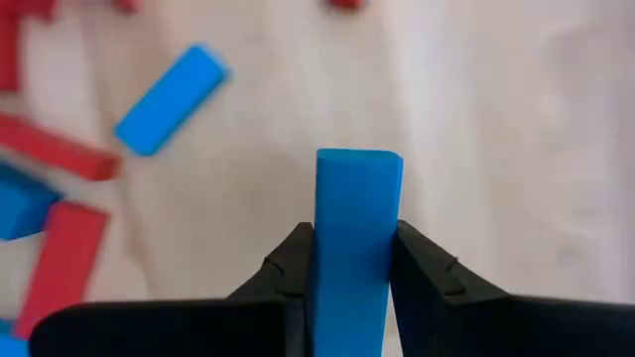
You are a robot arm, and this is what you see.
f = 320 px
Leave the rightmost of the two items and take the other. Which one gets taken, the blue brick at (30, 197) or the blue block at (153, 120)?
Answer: The blue brick
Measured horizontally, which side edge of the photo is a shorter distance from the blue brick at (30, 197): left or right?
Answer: Left
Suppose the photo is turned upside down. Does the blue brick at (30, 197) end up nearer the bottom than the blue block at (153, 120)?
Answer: No
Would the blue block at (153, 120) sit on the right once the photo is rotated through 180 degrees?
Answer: Yes
